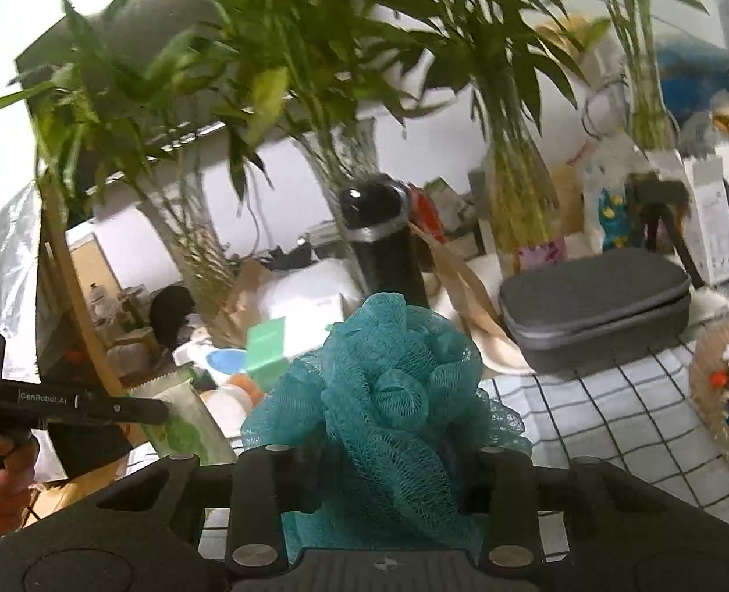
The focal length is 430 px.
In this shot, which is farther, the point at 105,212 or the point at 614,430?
the point at 105,212

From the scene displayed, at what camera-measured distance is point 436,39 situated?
18.52 inches

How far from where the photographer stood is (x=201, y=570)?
0.163 feet

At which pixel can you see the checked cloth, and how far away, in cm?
[624, 423], 34.0 cm

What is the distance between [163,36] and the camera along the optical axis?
2.864ft

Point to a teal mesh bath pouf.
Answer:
[391,388]

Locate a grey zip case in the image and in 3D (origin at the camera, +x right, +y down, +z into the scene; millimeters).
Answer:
(595, 307), at (226, 8, 386)

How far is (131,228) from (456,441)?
52.02 inches

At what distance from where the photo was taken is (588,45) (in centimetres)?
42.7

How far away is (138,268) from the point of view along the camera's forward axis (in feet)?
4.034

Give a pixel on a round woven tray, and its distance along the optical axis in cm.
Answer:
(706, 388), 31.4 cm

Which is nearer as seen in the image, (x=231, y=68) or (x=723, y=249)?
(x=723, y=249)

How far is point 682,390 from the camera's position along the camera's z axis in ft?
1.118

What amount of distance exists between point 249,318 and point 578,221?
1.821 feet

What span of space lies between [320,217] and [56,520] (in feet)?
3.589

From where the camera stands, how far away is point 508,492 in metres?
0.070

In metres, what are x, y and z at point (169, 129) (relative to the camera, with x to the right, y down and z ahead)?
(-0.263, -0.227, 0.517)

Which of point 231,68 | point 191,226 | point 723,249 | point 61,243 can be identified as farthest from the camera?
point 61,243

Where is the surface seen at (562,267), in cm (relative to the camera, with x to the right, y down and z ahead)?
(23.4, -3.6, 48.0)

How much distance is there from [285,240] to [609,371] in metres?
0.925

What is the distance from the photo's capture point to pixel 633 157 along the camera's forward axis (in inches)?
20.34
